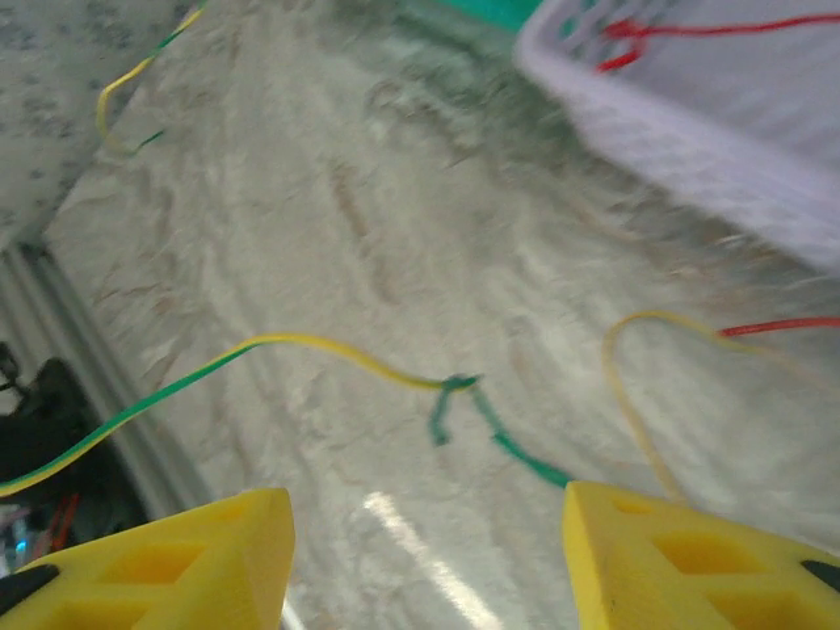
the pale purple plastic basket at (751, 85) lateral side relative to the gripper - right
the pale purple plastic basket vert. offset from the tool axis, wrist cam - up 0.068 meters
